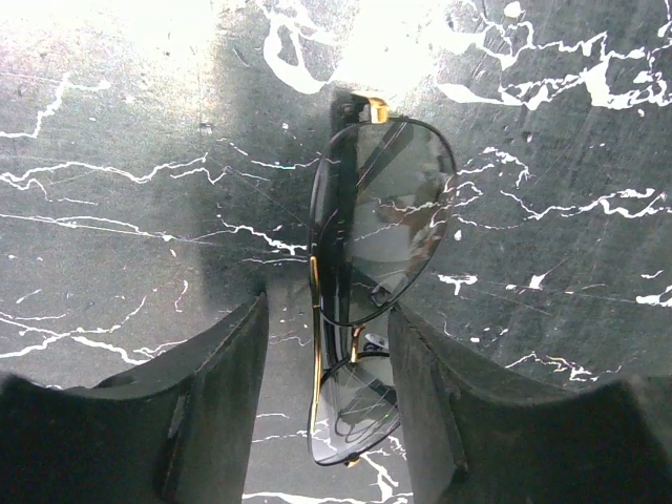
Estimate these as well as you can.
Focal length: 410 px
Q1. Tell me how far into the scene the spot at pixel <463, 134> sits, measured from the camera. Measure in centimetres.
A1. 13.5cm

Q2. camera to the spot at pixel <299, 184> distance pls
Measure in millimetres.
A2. 134mm

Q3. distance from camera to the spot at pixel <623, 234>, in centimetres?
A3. 16.2cm

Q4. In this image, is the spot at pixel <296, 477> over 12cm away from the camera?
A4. Yes

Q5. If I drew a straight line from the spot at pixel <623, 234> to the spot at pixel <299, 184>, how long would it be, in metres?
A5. 0.131m

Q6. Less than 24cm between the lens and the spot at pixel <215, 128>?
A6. Yes

